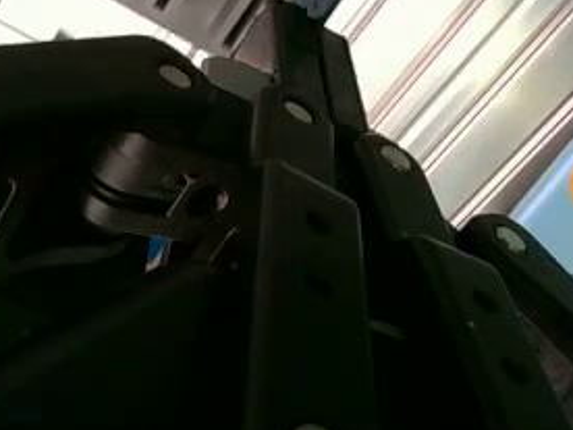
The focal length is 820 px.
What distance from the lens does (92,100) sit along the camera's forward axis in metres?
0.10

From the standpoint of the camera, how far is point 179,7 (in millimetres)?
382

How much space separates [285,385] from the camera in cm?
7.4

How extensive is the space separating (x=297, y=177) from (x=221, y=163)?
0.042 ft

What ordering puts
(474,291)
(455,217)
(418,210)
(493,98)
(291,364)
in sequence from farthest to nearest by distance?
(455,217) > (493,98) > (418,210) > (474,291) > (291,364)

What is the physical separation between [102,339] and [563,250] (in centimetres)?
40.3

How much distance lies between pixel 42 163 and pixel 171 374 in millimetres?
37

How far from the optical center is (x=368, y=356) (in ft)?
0.27

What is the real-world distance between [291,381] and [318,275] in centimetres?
1.7

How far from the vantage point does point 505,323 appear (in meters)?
0.10

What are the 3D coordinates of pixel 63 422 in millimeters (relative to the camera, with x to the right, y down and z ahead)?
(-18, 16, 66)

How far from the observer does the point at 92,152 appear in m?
0.10

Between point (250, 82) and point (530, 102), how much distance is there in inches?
12.75

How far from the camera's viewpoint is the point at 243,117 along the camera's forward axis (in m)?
0.12

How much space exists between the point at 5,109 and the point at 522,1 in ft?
1.15

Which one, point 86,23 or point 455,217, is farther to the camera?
point 455,217

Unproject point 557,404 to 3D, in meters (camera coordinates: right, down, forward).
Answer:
(0.027, 0.019, 0.088)

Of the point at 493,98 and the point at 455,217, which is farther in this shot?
the point at 455,217

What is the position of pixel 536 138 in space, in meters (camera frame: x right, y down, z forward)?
(0.132, -0.041, 0.441)

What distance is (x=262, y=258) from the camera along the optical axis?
87 millimetres

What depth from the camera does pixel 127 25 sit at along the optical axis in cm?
39.5

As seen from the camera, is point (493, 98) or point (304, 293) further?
point (493, 98)

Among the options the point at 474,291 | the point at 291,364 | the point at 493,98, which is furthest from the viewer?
the point at 493,98
